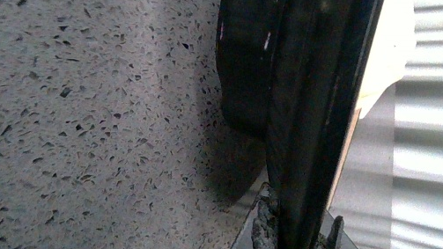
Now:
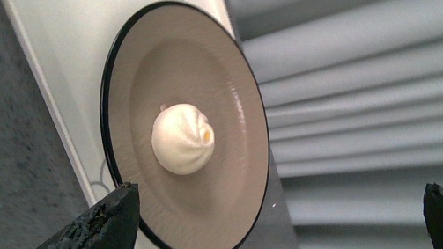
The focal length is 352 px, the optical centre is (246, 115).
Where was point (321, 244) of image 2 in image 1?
[416, 151]
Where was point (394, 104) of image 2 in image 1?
out of view
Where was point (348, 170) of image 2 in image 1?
out of view
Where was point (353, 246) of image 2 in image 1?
out of view
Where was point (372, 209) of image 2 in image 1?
out of view
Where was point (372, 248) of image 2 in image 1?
out of view
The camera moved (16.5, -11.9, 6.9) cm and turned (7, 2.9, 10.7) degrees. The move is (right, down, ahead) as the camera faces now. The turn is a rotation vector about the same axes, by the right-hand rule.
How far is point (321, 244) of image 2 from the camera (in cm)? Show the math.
Match in image 1: (416, 151)
Lens distortion: small
With the camera's turn undone = (416, 151) rotated by (-7, -2.9, -10.7) degrees = (405, 163)
Disparity in x = 405 - 321 = 84 px
Pixels from centre = 405 - 246 = 159 px
Depth = (focal length × move right - pixels from centre × move ahead) / disparity = (352 × 16.5 - 159 × 6.9) / 84 = (5808 - 1097.1) / 84 = 4710.9 / 84 = 56.1 cm
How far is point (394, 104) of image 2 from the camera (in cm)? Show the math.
Match in image 1: out of view, so can't triangulate
Depth by eye ≈ 41.1 cm
